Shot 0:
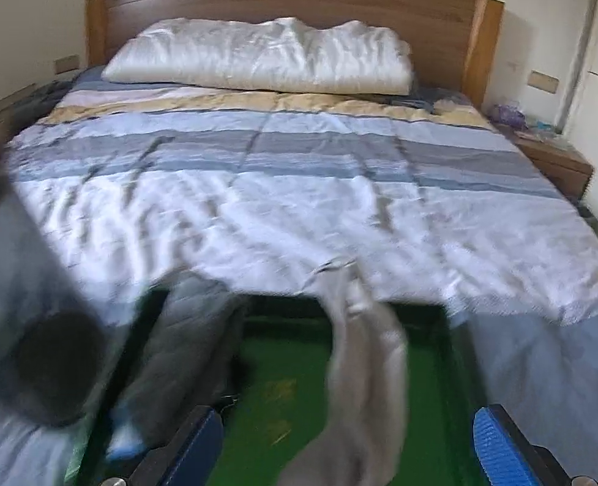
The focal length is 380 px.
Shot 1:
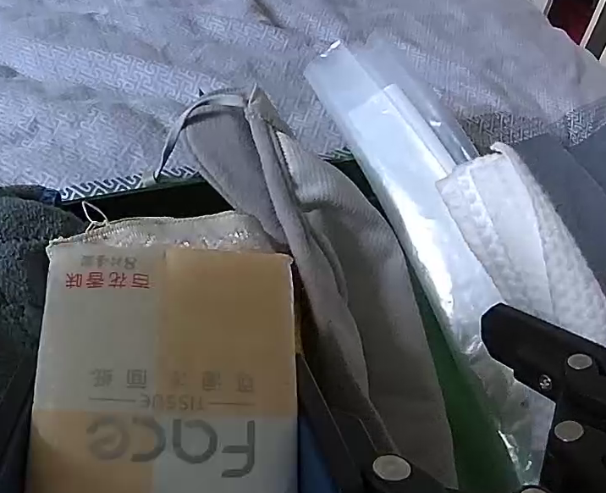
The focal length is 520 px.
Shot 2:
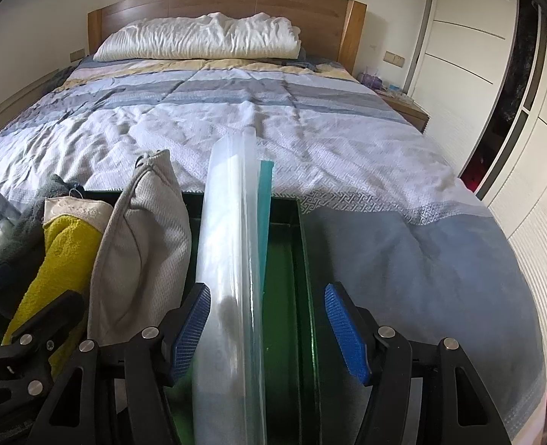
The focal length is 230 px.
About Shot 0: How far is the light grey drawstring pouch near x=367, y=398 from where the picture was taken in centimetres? 26.2
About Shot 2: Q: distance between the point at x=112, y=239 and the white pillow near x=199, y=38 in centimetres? 102.6
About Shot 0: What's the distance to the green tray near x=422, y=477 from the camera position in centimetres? 22.8
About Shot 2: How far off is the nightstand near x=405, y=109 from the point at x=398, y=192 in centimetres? 121.0
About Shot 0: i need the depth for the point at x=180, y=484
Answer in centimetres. 7.2
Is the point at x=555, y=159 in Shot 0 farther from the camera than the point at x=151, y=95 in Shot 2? Yes
